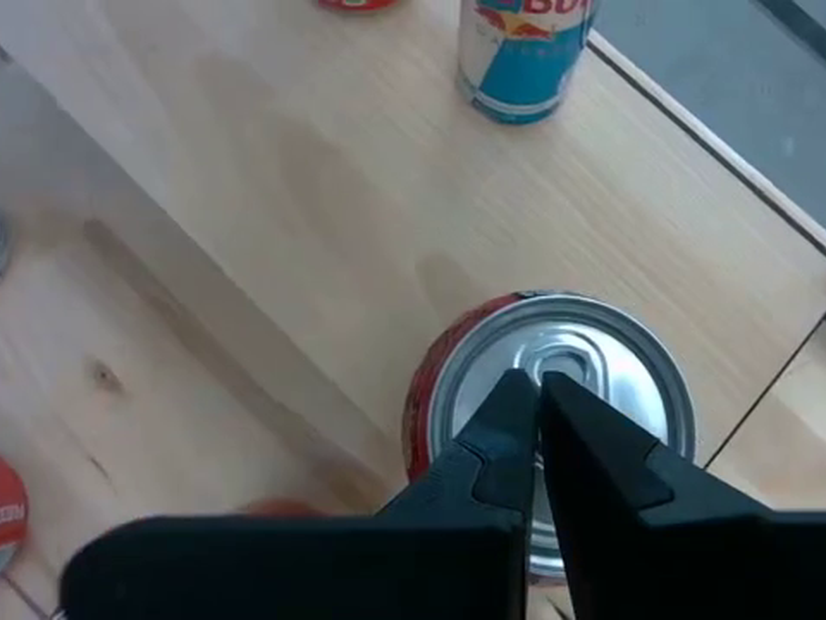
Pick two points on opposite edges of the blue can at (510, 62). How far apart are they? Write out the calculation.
True size: about 4.8 cm
Edges: (460, 62), (575, 62)
Size in the image = 575 - 460 = 115 px
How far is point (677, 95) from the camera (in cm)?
130.1
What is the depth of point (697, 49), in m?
1.336
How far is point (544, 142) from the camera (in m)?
0.257
